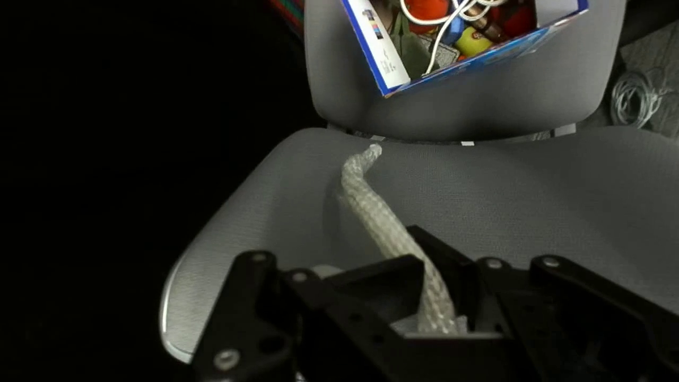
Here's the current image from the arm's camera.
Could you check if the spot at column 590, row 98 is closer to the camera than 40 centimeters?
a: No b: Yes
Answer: a
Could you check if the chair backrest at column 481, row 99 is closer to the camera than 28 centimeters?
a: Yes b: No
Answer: b
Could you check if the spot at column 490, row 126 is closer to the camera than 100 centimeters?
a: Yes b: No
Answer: a
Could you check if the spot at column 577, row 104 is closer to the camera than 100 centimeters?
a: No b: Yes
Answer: b
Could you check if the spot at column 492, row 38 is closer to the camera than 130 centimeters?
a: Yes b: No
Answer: a
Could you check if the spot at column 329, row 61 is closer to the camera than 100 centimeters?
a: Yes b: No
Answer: a
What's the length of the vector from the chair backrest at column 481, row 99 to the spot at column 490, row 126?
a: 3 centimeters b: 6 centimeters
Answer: b
